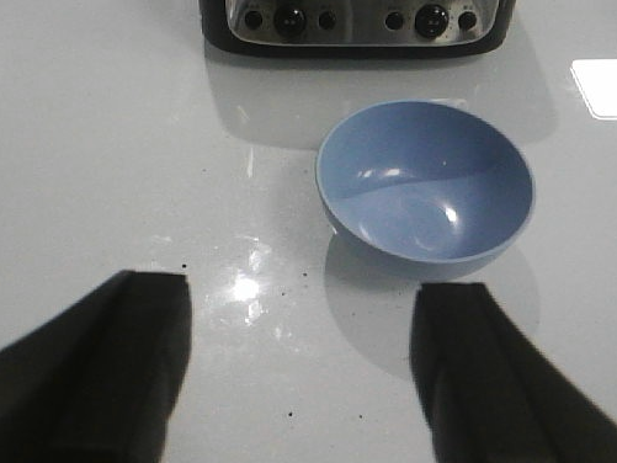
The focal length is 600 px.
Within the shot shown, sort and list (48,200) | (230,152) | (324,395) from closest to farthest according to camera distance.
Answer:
1. (324,395)
2. (48,200)
3. (230,152)

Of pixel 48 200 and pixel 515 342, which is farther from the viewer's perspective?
pixel 48 200

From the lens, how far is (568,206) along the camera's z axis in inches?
17.02

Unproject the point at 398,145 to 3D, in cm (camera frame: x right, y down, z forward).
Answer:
(6.4, -6.1, 42.6)

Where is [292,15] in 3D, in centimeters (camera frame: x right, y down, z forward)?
(-1.3, -17.4, 47.5)

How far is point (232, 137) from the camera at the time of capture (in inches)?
18.35

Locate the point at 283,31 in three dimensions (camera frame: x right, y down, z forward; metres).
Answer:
(-0.020, -0.163, 0.482)

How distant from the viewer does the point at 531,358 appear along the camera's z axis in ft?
0.305

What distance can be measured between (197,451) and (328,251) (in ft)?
0.475

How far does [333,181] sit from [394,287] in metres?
0.080

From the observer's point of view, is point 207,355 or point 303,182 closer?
point 207,355

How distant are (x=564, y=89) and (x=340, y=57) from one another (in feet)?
0.634

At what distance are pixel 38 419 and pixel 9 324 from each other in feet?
1.057

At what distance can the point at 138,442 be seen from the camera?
8.5 cm

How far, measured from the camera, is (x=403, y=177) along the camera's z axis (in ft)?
1.417

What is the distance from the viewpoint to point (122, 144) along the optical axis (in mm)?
458

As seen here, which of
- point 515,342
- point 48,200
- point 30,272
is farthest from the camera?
point 48,200

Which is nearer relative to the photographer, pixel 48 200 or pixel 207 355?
pixel 207 355

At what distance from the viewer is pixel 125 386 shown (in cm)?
8.9

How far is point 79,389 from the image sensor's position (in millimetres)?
88

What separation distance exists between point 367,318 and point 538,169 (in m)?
0.187

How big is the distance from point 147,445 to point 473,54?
1.683 ft

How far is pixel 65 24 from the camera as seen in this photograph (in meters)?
0.549
